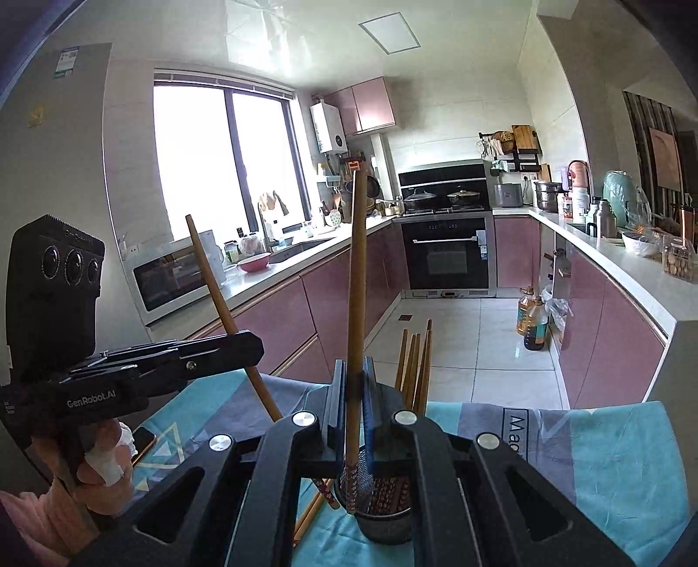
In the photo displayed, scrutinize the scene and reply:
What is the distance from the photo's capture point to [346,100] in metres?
2.215

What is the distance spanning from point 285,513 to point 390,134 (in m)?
3.064

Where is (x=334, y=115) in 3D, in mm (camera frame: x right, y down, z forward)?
(-178, -1871, 2224)

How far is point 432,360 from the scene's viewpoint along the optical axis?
1.648m

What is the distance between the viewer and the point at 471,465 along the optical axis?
0.061 meters

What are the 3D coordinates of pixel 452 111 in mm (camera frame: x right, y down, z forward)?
(1013, -1929, 2065)

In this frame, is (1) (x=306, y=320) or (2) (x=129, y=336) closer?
(2) (x=129, y=336)

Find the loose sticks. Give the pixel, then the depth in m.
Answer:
[312,510], 0.240 m

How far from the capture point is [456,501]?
0.147 ft

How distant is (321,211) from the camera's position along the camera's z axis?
2.359m

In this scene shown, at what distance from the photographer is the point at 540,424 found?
0.874 ft

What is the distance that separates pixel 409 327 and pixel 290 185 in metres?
1.620

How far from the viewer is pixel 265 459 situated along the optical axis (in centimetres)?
5.9

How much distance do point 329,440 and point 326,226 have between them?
248.1 cm

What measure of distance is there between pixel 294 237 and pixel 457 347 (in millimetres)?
1431

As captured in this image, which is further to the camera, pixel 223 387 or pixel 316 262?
pixel 316 262

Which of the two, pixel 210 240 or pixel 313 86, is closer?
pixel 210 240

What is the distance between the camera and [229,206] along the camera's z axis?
5.350 feet
